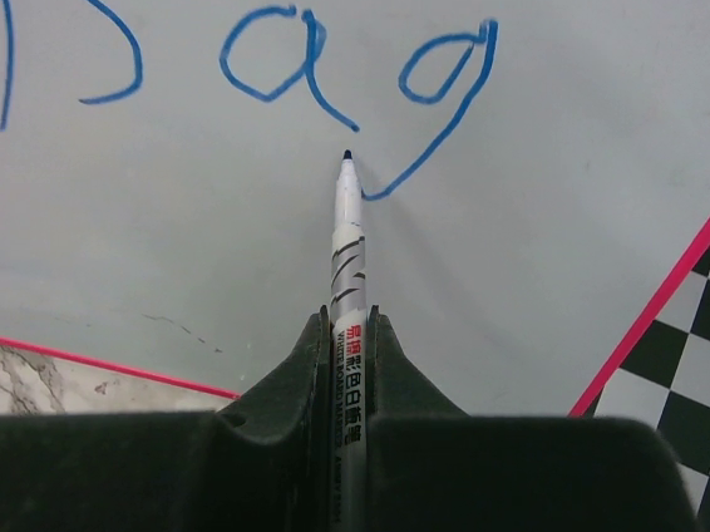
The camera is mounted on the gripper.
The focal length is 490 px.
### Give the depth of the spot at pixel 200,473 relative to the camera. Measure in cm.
About 3.4 cm from the camera.

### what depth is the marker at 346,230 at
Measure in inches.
I'd estimate 5.7 in.

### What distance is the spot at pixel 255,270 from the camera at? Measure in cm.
It's about 21.1 cm away.

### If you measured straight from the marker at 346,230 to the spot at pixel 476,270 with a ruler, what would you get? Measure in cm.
The distance is about 7.1 cm.

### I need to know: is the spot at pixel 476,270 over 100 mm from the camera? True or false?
true

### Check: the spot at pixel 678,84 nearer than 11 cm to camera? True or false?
false

